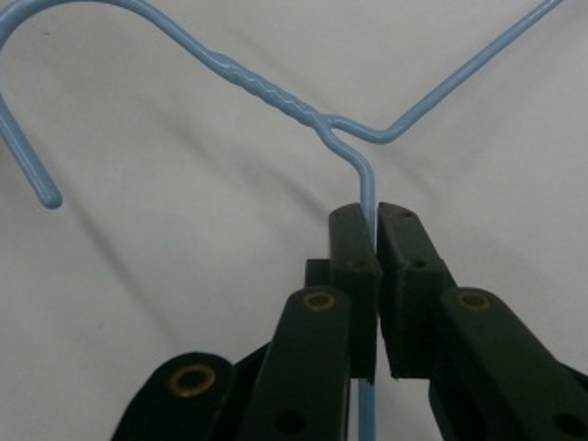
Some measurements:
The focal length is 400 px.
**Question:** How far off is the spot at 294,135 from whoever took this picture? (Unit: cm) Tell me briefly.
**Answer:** 16.4 centimeters from the camera.

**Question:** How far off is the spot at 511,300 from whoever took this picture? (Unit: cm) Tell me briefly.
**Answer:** 13.1 centimeters from the camera.

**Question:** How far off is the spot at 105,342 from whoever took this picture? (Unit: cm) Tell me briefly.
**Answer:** 14.6 centimeters from the camera.

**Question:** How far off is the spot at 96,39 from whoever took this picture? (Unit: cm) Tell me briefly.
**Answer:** 19.5 centimeters from the camera.

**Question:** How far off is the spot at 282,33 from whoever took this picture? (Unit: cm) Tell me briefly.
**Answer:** 18.3 centimeters from the camera.

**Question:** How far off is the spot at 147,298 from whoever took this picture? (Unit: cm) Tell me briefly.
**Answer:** 15.0 centimeters from the camera.

